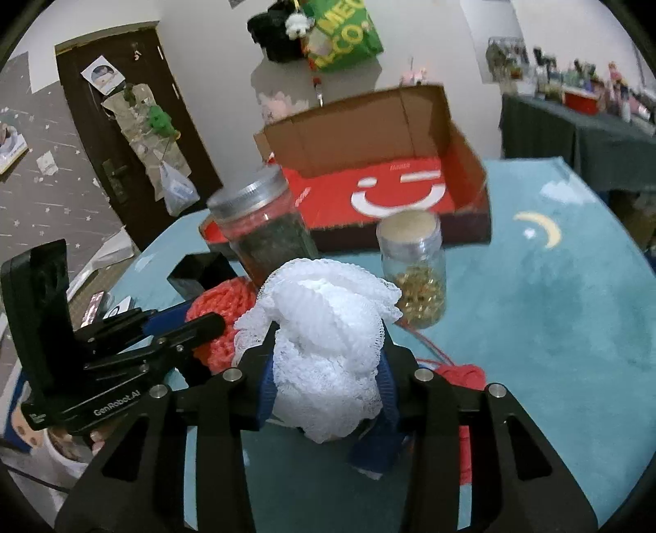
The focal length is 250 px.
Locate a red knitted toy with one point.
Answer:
(467, 385)

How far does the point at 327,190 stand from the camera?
1.369ft

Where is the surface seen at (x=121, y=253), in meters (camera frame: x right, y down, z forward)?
(-1.008, -0.040, 0.950)

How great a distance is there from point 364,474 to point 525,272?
198 mm

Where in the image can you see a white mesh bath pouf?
[328, 349]

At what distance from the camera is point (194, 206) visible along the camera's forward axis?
1.454 meters

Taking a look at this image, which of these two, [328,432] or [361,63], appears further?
[361,63]

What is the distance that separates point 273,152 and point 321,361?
48.8cm

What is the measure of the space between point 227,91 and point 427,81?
44.17 inches

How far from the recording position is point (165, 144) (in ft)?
3.837

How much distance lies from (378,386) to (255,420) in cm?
4.6

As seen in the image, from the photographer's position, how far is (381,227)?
15.3cm

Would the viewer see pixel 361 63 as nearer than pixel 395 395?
No

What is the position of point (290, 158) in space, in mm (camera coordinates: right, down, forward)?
(-73, -210, 485)

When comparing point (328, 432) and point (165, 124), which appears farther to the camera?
point (165, 124)

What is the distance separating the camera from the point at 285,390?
3.34 inches

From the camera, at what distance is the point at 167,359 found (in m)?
0.121

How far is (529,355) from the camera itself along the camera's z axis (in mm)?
119

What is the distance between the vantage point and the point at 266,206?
14.5 centimetres
